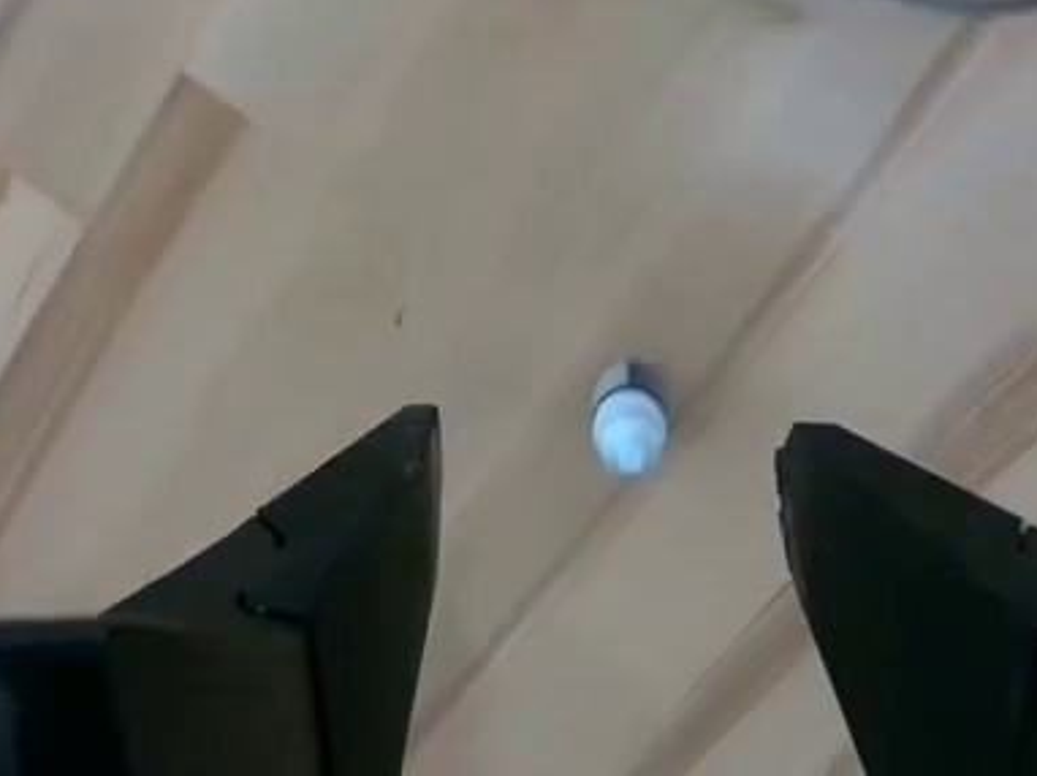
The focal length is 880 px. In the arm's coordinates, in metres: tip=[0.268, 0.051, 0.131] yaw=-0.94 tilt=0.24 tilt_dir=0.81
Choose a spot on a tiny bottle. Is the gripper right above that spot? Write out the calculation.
Tiny bottle: pixel (631, 416)
Where the gripper would land: (600, 314)
Error right in the picture: about 0.007 m
Error up in the picture: about -0.023 m
Picture right, in the arm's axes = (cos(yaw), sin(yaw)) = (cos(-0.94), sin(-0.94)) = (0.590, -0.808)
Picture up, in the arm's axes = (-sin(yaw), cos(yaw)) = (0.808, 0.590)
Move = error right * picture right + error up * picture up = 0.007 * (0.590, -0.808) + (-0.023) * (0.808, 0.590) = (-0.014, -0.019) m
New position = tip + move = (0.268, 0.051) + (-0.014, -0.019) = (0.254, 0.032) m
Distance to move = sqrt((-0.014)^2 + (-0.019)^2) = 0.024 m
Lined up (within 0.02 m)? 0.024 >= 0.02, so no
